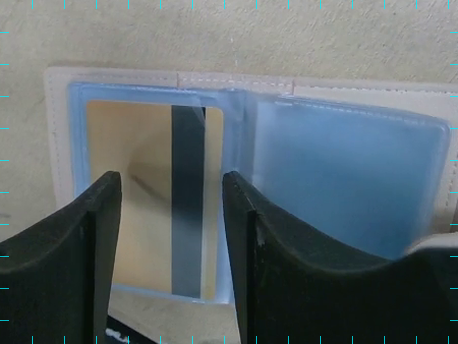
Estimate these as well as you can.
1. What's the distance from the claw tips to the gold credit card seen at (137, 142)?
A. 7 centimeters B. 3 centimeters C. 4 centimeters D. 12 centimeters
B
